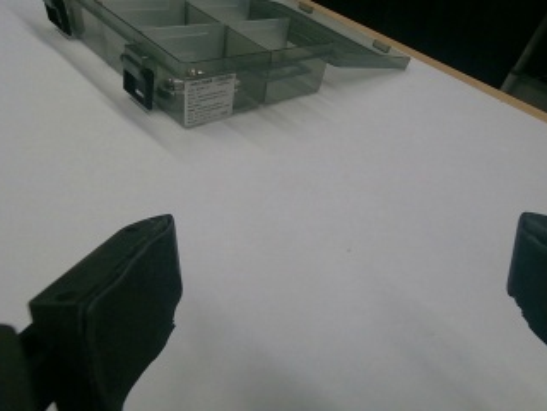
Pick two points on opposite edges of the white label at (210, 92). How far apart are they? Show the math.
Real span ≈ 2.7 cm
Edge pixels: (210, 77), (210, 120)
Span in pixels = 120 − 77 = 43 px
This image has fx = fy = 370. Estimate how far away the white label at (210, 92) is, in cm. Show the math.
Distance from the camera = focal length × real span / span in pixels = 370 × 2.7 / 43 = 23.2 cm
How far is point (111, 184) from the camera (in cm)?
17.8
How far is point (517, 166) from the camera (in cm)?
29.0
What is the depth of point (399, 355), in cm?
14.7
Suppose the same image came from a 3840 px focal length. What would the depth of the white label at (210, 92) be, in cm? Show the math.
Distance from the camera = focal length × real span / span in pixels = 3840 × 2.7 / 43 = 241.1 cm
